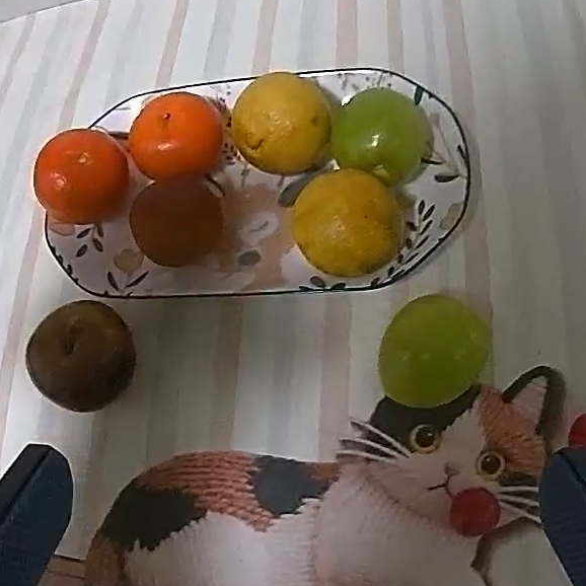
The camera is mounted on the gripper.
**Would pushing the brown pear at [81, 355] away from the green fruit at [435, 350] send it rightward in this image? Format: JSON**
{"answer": "no"}

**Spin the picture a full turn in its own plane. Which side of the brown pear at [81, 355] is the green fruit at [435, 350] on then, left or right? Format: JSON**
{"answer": "right"}

